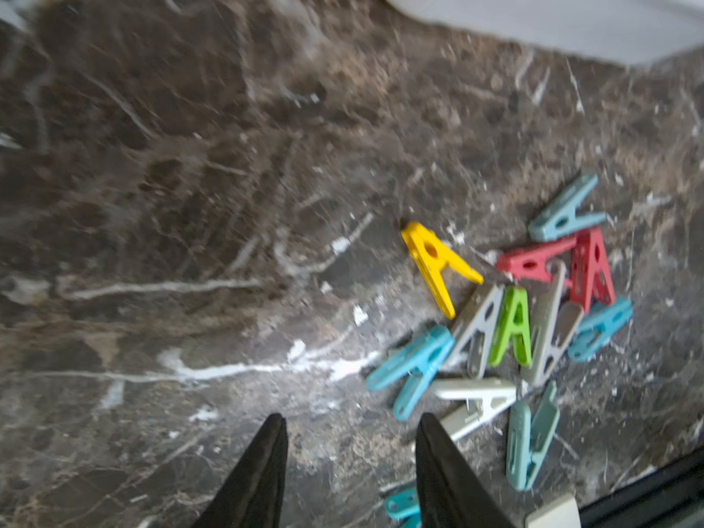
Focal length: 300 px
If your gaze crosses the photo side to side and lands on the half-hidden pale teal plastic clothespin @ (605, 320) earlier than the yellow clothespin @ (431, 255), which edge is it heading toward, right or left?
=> Left.
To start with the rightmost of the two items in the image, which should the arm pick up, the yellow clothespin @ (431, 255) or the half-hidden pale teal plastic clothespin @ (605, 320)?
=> The half-hidden pale teal plastic clothespin.
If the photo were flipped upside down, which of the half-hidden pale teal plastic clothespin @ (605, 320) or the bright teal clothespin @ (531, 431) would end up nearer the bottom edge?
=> The half-hidden pale teal plastic clothespin.
